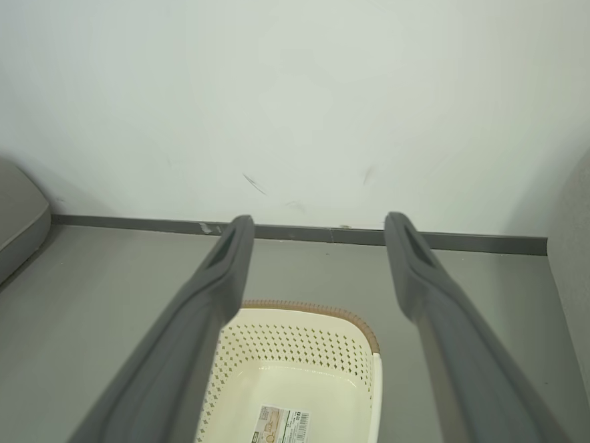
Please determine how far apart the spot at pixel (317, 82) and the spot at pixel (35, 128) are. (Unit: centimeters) 74.2
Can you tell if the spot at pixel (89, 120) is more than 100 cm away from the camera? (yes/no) no
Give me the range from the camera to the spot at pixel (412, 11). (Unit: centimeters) 39.2
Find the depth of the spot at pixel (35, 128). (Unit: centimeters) 80.0
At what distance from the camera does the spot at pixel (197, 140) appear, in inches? 25.9
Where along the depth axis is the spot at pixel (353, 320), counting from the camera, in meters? 0.427
